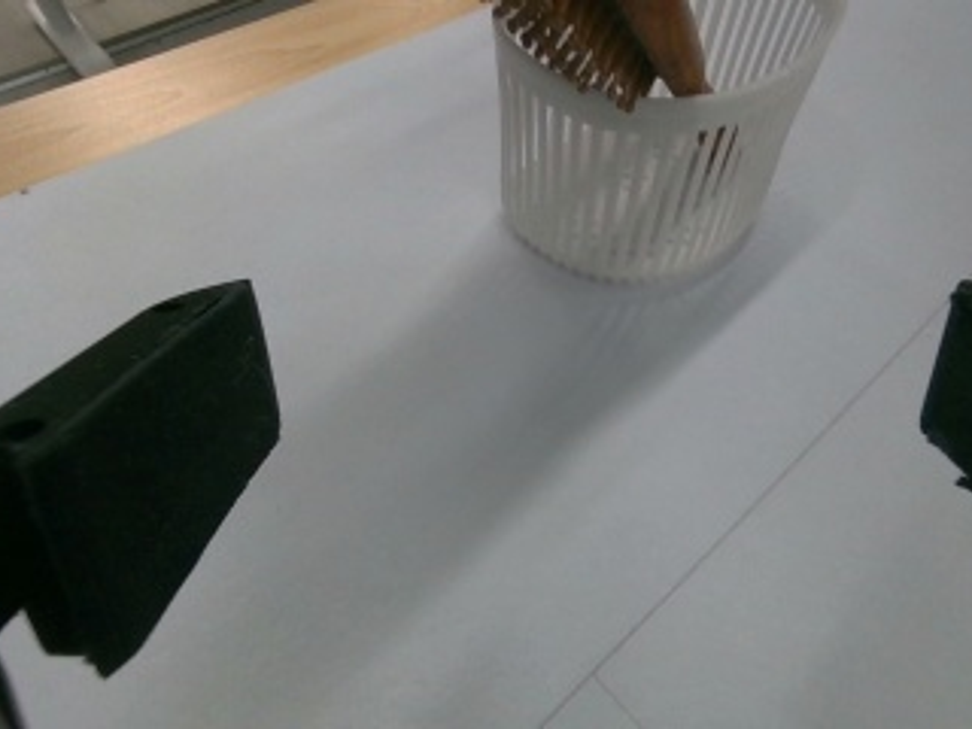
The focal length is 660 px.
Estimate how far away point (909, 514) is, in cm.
22.6
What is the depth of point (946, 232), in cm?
30.9
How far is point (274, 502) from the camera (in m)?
0.212
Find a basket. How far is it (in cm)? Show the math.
Pixel: (633, 189)
Opposite edges: (503, 148), (785, 136)
Span in the image = √((785 - 503)² + (148 - 136)²) = 282 px
True span ≈ 10.5 cm
Depth = focal length × true span / span in the image = 660 × 10.5 / 282 = 24.6 cm
